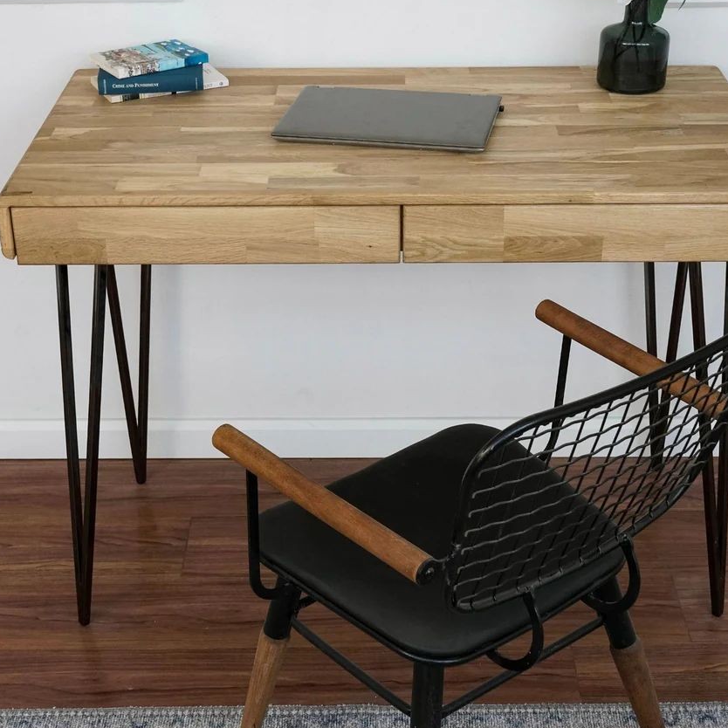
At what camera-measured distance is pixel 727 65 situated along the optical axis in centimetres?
215

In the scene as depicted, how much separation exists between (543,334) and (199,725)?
3.34 feet

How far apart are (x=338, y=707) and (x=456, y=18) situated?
1204 millimetres

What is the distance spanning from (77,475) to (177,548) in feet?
1.21

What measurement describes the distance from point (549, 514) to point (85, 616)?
96cm

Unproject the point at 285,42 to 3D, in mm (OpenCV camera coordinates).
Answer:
(-141, -580, 2140)

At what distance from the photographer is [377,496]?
1627mm

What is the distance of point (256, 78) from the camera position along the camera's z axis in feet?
6.87

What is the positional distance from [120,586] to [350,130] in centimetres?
95

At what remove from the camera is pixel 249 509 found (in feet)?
4.77

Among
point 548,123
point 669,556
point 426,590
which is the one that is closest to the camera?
point 426,590

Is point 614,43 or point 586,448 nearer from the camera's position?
point 614,43

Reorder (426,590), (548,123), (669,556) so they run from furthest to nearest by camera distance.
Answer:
1. (669,556)
2. (548,123)
3. (426,590)

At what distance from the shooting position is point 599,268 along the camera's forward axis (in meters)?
2.32

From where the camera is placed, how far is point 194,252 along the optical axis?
5.69 ft

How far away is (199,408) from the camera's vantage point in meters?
2.50

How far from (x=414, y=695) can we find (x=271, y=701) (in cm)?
55

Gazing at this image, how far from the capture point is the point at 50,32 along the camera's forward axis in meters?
2.13

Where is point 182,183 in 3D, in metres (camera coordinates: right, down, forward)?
(-0.26, -0.26, 1.72)

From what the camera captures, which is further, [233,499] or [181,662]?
[233,499]

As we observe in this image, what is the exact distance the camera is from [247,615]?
213 cm

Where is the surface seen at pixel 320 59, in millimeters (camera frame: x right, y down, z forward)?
(-78, -553, 2157)

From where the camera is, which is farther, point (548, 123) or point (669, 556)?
point (669, 556)
